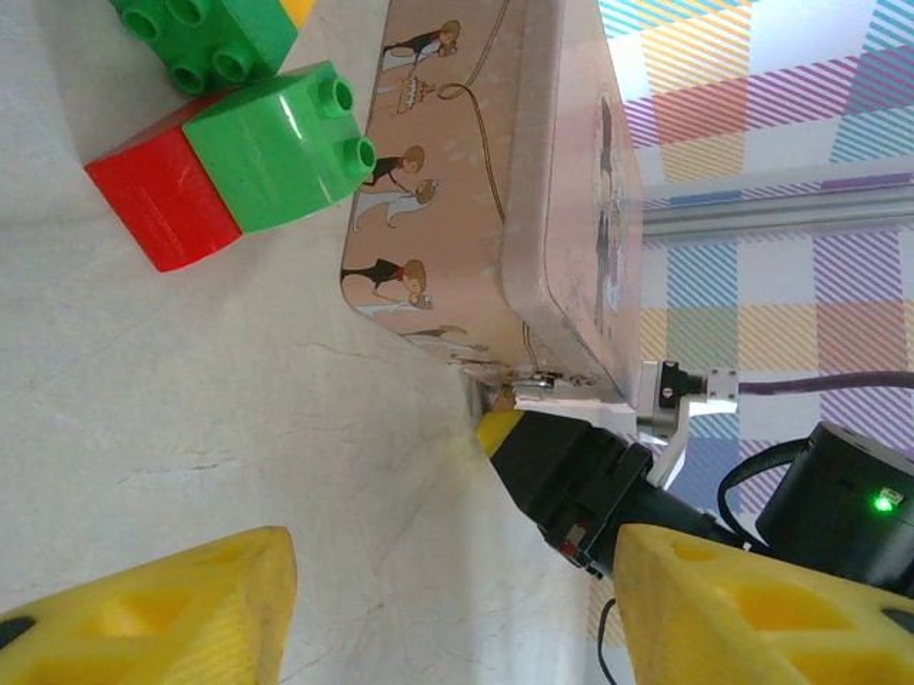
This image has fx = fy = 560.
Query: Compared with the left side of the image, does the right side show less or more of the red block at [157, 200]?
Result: Less.
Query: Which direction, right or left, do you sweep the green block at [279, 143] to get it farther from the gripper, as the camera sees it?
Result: Left.
